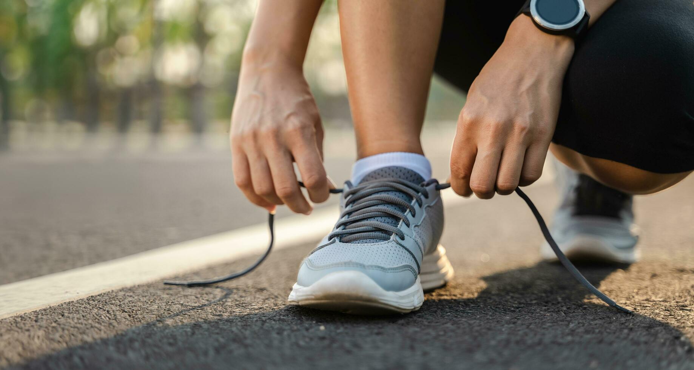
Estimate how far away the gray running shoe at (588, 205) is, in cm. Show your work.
Edges: (572, 169), (572, 259)
True span across the line of sight ≈ 22.4 cm
Span in pixels = 259 − 169 = 90 px
Focal length ≈ 590 px
Distance from the camera = focal length × true span ÷ span in pixels = 590 × 22.4 ÷ 90 = 146.8 cm
